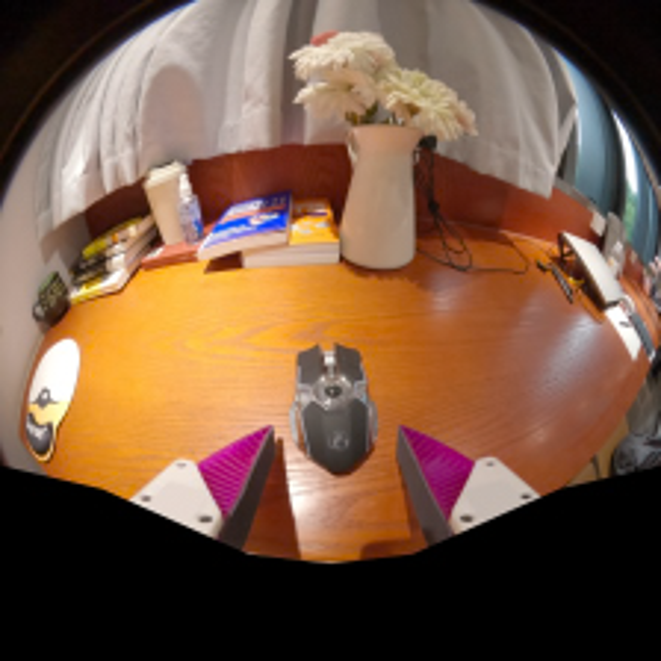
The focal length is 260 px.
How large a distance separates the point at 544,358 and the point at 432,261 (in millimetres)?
250

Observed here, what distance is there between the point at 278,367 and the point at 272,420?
0.06 metres

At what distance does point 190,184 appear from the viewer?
17.20 inches

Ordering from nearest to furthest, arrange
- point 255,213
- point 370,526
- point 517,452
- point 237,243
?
point 370,526, point 517,452, point 237,243, point 255,213

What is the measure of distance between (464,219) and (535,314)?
34.9cm

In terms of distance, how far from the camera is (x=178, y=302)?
333mm

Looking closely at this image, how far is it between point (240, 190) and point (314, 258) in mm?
273

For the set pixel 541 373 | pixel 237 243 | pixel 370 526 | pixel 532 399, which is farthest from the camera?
pixel 237 243

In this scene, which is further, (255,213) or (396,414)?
(255,213)

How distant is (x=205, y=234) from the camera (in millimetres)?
426

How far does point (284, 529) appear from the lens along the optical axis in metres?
0.15

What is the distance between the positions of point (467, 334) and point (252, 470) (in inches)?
11.22

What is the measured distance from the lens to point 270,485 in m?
0.17

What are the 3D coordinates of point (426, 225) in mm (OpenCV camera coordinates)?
(218, -238, 528)

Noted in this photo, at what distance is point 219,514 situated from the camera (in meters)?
0.07

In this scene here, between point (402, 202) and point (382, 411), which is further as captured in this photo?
point (402, 202)

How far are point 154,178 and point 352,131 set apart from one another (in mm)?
340

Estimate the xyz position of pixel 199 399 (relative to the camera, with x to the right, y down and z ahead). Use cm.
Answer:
(-13.1, 7.0, 22.7)

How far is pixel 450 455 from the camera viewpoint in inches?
4.32

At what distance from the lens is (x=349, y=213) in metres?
0.36

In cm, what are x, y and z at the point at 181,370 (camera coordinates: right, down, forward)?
(-16.6, 4.5, 25.0)

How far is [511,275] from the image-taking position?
402 millimetres
